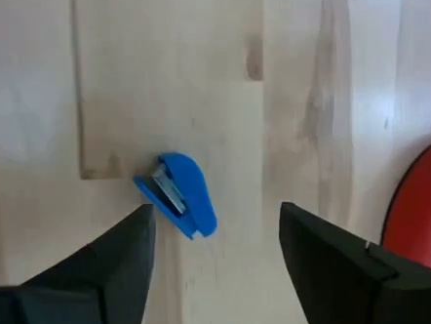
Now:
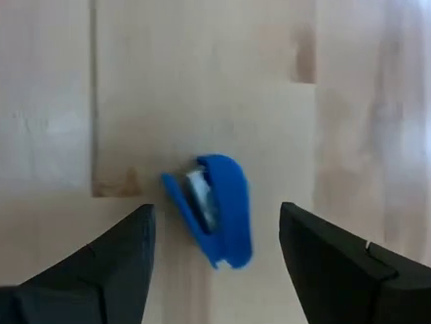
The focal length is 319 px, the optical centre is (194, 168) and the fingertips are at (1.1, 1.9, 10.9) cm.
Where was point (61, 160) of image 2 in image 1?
[53, 149]
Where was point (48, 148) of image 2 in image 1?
[41, 140]
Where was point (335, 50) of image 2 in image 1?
[280, 50]
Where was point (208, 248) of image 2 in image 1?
[181, 226]
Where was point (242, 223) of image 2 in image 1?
[205, 204]
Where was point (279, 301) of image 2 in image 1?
[240, 259]
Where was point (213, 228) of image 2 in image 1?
[182, 211]
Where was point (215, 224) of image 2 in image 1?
[184, 208]
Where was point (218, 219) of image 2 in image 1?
[185, 203]
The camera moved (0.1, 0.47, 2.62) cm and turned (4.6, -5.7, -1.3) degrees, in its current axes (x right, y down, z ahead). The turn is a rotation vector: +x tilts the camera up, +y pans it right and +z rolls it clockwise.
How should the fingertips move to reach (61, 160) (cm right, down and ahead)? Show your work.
Same point in image 1: (53, 149)
Lens distortion: small
With the camera's turn undone = (53, 149) rotated by (-4.6, 5.7, 1.3) degrees = (90, 172)
Disparity in x = 90 - 61 = 29 px
Pixels from centre = 90 - 194 = -104 px
Depth = (focal length * move right - pixels from centre * move ahead) / disparity = (319 * 0.1 - (-104) * 2.62) / 29 = (31.9 - (-272.48)) / 29 = 304.38 / 29 = 10.5 cm
Right of the camera = (x - centre x) * depth / focal length = (61 - 194) * 10.5 / 319 = -4.4 cm
Down from the camera = (y - centre y) * depth / focal length = (160 - 168) * 10.5 / 319 = -0.3 cm
Offset = (right, down, depth) - fingertips = (-4.4, -0.3, 10.5) - (1.1, 1.9, 10.9) = (-5.5, -2.2, -0.4) cm
If I closed now, would that point be between the fingertips? no
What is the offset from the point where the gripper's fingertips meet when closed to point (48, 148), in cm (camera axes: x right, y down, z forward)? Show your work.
Same point in image 1: (41, 140)
Lens distortion: small
With the camera's turn undone = (41, 140) rotated by (-4.6, 5.7, 1.3) degrees = (79, 163)
Disparity in x = 79 - 48 = 31 px
Pixels from centre = 79 - 194 = -115 px
Depth = (focal length * move right - pixels from centre * move ahead) / disparity = (319 * 0.1 - (-115) * 2.62) / 31 = (31.9 - (-301.3)) / 31 = 333.2 / 31 = 10.7 cm
Right of the camera = (x - centre x) * depth / focal length = (48 - 194) * 10.7 / 319 = -4.9 cm
Down from the camera = (y - centre y) * depth / focal length = (148 - 168) * 10.7 / 319 = -0.7 cm
Offset = (right, down, depth) - fingertips = (-4.9, -0.7, 10.7) - (1.1, 1.9, 10.9) = (-6.0, -2.6, -0.2) cm
If I closed now, would that point be between the fingertips? no
